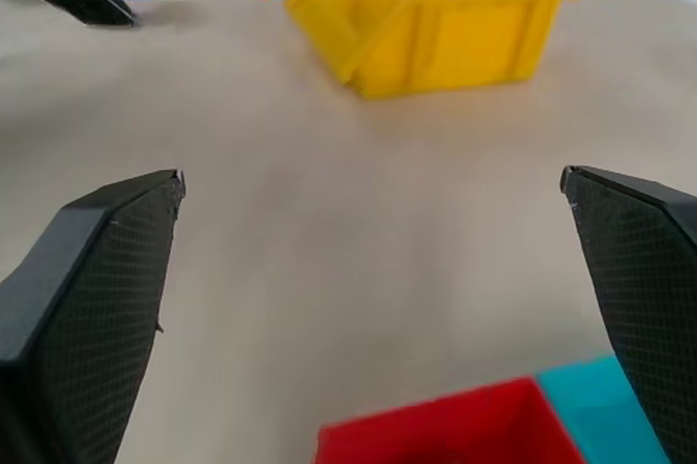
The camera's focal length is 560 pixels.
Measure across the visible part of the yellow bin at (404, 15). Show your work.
Actual size ≈ 18.8 cm
Edges: (295, 19), (555, 11)
Size in the image = √((555 - 295)² + (19 - 11)²) = 260 px
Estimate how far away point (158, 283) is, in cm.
8.9
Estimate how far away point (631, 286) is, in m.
0.080
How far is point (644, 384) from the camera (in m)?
0.076
